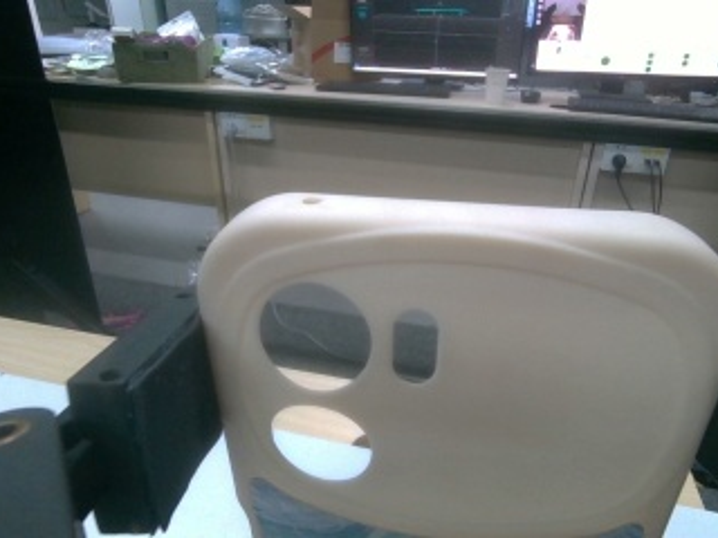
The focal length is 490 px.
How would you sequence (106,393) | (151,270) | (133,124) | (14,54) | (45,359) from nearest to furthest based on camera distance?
(106,393) < (45,359) < (14,54) < (133,124) < (151,270)

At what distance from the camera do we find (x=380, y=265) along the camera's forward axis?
0.070m

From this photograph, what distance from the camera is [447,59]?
169.5 centimetres

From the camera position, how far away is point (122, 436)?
6.7 centimetres

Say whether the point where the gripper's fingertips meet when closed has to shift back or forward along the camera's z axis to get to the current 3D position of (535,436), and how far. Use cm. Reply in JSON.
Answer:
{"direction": "back", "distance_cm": 3.7}

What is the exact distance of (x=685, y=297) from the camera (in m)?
0.063

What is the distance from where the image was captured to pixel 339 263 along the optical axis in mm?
71

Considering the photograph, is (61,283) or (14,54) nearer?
(14,54)

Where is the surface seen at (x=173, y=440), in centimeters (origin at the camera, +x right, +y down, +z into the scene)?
(-2.8, 2.6, 7.5)

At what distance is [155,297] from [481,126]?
1.318 m

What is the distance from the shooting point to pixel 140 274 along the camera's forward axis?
6.671 ft

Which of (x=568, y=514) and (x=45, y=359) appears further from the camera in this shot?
(x=45, y=359)

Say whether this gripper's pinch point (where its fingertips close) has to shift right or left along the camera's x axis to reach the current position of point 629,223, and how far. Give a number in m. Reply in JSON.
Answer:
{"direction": "right", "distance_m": 0.021}

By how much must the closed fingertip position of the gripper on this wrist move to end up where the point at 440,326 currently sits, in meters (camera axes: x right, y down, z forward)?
(-0.005, 0.002, -0.040)

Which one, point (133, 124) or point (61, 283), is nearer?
point (61, 283)

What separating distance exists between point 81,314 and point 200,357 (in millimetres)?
1605

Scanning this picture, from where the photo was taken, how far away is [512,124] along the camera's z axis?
1304 mm

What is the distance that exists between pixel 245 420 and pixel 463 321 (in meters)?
0.042

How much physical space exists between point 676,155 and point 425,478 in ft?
5.008

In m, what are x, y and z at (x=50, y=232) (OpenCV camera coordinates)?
(-0.832, -0.101, 1.373)

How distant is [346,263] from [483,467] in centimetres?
4.0

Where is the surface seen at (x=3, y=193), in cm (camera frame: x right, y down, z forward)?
(-92.7, -19.7, 133.4)

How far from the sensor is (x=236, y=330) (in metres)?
0.079

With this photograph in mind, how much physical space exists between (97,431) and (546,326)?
0.208 feet

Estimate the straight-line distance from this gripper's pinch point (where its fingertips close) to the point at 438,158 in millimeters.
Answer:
1473

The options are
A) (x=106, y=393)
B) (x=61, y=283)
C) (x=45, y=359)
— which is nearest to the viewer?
(x=106, y=393)

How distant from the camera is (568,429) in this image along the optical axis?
7.3 centimetres
